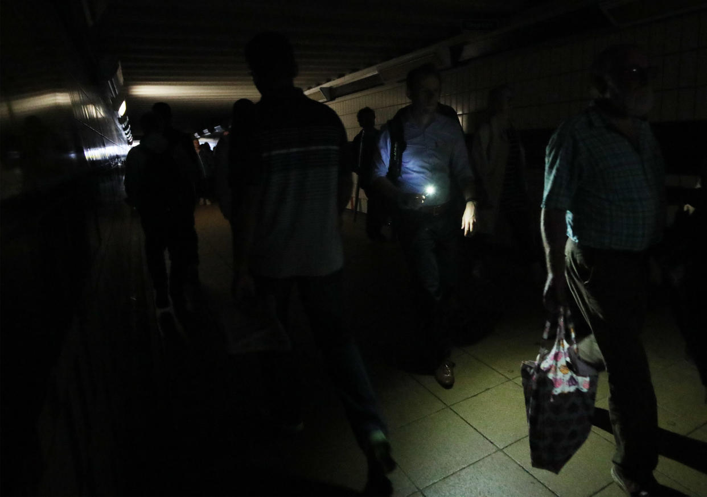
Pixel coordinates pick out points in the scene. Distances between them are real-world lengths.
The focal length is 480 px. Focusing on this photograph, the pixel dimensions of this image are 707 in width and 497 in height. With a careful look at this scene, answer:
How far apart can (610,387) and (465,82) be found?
5765mm

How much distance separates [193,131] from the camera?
27719 millimetres

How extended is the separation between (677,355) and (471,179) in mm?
1907

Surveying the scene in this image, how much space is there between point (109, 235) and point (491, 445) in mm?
2763

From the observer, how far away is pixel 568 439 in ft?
6.70

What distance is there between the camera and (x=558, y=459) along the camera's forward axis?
205cm

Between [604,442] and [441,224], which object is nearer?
[604,442]

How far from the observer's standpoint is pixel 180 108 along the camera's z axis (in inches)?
600

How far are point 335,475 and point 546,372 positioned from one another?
1079 mm

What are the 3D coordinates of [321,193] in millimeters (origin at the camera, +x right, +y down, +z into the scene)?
(-142, -247, 2168)

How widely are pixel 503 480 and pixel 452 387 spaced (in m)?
0.86

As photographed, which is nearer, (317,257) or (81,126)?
(317,257)

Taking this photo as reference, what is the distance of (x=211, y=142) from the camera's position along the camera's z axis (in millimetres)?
34750

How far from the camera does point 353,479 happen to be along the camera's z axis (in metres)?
2.24

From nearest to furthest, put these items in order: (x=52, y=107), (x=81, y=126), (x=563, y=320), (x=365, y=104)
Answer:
(x=52, y=107) → (x=563, y=320) → (x=81, y=126) → (x=365, y=104)

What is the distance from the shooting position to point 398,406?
284 centimetres

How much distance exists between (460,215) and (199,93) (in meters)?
10.2

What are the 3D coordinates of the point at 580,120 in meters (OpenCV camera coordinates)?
(0.92, -0.52, 1.96)

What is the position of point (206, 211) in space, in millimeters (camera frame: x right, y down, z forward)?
(-4073, -1032, 13344)

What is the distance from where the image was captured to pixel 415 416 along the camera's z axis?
273cm

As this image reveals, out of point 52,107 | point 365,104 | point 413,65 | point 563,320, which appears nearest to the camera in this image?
point 52,107

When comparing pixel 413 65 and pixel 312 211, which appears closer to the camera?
pixel 312 211

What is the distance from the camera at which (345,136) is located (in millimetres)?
2346
